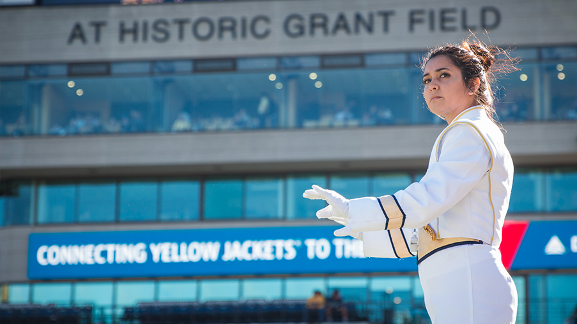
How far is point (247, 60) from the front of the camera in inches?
827

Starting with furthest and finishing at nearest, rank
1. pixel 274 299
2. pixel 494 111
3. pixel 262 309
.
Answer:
pixel 274 299 → pixel 262 309 → pixel 494 111

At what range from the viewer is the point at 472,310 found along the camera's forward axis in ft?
7.26

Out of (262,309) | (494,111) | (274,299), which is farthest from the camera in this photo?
(274,299)

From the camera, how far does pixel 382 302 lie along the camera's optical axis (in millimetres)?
19172

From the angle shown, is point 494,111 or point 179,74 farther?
point 179,74

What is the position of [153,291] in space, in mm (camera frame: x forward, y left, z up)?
(21031, 4955, -4733)

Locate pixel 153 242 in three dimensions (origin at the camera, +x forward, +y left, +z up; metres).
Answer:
(20.91, 4.90, -2.92)

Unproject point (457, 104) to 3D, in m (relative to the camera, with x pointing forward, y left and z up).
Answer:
(2.61, -0.76, 0.26)

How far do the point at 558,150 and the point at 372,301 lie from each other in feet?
26.4

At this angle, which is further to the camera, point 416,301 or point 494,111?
point 416,301

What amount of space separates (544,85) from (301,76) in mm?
8428

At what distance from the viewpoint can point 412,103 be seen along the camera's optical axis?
787 inches

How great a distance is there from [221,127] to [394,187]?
6.63 meters

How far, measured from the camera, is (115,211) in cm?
2164

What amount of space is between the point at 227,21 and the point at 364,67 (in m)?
5.37

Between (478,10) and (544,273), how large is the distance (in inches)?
375

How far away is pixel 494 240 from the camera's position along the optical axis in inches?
93.9

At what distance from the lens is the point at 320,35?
68.6 ft

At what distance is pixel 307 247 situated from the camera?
20.3 metres

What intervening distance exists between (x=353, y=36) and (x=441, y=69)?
18687mm

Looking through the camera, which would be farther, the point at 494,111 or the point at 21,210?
the point at 21,210

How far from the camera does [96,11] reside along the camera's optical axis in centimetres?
2166
